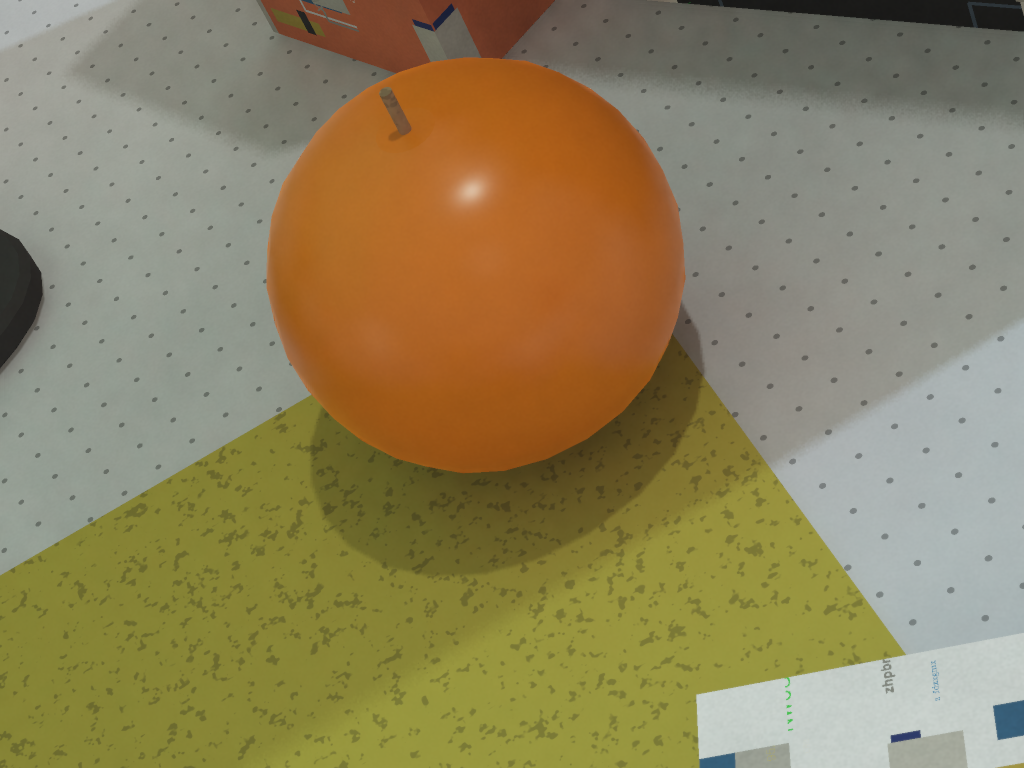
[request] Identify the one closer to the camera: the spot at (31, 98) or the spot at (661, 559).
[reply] the spot at (661, 559)
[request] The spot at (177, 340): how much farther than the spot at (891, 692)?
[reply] 159 millimetres
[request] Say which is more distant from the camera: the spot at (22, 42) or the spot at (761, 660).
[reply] the spot at (22, 42)
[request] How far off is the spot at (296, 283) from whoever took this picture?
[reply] 472 millimetres
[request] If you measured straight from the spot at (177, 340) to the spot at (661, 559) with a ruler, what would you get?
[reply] 147 millimetres
